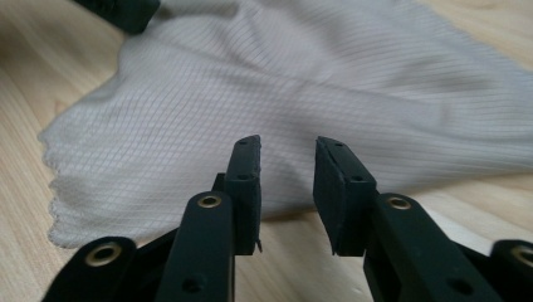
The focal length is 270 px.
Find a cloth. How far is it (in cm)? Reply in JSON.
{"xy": [356, 72], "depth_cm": 15.1}
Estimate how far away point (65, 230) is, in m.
0.11
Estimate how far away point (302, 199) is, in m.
0.10
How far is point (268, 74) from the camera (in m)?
0.13
